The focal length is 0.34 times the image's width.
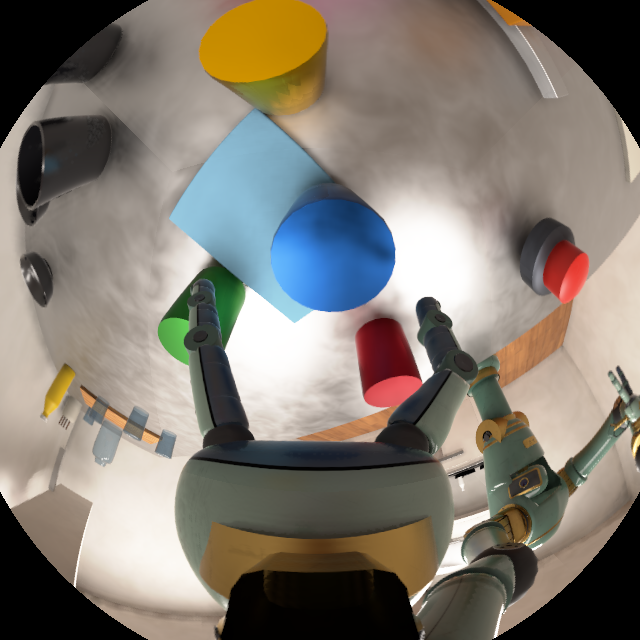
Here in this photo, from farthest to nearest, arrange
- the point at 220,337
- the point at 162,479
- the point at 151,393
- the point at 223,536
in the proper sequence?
the point at 162,479 → the point at 151,393 → the point at 220,337 → the point at 223,536

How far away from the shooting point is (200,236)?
0.176 metres

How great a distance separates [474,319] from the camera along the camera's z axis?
258 millimetres

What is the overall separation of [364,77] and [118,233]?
11.96 inches

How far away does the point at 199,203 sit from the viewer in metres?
0.155

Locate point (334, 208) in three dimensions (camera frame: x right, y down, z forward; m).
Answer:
(0.007, -0.050, 0.089)

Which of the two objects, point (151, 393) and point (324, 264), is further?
point (151, 393)

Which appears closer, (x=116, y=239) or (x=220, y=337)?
(x=220, y=337)

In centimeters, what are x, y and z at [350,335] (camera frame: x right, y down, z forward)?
(3.9, 2.0, 27.5)

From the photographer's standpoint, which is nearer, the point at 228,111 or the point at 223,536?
the point at 223,536

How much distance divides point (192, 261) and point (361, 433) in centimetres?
327.2

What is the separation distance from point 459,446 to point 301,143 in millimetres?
2880

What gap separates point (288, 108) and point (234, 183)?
0.076 metres

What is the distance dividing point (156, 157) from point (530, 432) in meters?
0.830

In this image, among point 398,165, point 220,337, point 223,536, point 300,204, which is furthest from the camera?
point 398,165

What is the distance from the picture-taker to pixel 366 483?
0.025m

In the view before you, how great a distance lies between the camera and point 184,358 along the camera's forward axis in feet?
0.584

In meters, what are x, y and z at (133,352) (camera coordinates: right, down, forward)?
(-0.360, 0.063, 0.311)

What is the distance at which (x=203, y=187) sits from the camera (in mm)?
146

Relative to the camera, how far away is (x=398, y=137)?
130mm

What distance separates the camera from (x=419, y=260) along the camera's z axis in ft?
0.677

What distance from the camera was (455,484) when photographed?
1963 mm

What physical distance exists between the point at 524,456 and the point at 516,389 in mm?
3073
